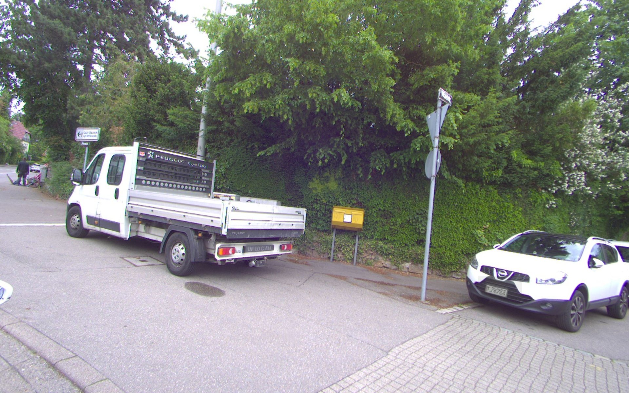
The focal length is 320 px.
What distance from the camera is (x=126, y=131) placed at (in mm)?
12050

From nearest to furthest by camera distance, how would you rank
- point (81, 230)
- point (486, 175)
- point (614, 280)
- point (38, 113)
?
point (614, 280) → point (81, 230) → point (486, 175) → point (38, 113)

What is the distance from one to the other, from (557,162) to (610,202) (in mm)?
3997

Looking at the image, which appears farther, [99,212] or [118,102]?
[118,102]

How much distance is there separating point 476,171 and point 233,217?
688 centimetres

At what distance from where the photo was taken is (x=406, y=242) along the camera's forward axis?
888 centimetres

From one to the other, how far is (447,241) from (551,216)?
3.74 metres

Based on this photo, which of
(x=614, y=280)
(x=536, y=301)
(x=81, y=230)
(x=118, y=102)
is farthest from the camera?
(x=118, y=102)

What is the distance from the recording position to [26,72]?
14561 millimetres

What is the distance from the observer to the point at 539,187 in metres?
9.44

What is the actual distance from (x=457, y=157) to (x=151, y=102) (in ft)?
30.1

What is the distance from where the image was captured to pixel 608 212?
11.2 meters

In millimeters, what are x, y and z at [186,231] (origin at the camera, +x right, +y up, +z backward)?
(-2129, -407, -5323)

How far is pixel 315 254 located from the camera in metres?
9.25

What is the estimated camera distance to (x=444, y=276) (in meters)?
9.05

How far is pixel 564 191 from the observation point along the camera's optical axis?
9.88m

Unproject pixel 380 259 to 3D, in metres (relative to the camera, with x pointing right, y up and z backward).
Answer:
(1.82, -1.47, -9.07)

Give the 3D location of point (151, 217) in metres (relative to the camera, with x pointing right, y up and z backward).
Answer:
(-2.97, -0.22, -5.84)

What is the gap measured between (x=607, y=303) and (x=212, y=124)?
34.8 ft

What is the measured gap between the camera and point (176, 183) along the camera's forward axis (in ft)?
23.9

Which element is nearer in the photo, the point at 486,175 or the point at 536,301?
the point at 536,301

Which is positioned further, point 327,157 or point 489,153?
point 489,153

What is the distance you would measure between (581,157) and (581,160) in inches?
4.3
